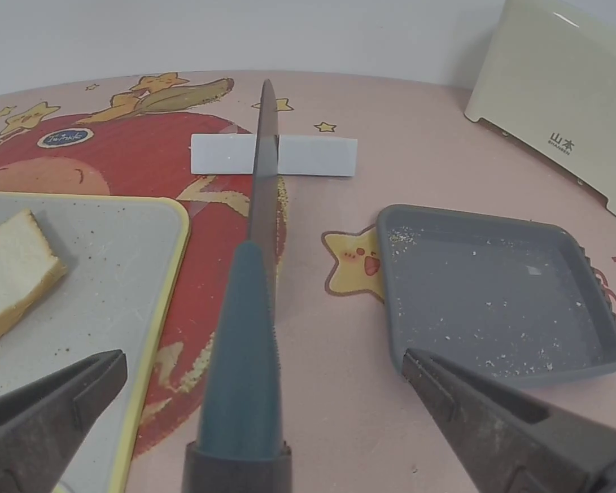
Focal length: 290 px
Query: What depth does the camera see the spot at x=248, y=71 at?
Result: Around 0.341 m
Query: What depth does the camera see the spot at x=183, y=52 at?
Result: Around 0.310 m
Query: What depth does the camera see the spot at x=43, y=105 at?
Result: Around 0.257 m
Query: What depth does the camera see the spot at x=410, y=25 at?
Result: Around 0.312 m
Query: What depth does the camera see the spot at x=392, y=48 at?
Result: Around 0.335 m
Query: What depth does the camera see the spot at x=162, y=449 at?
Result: Around 0.094 m
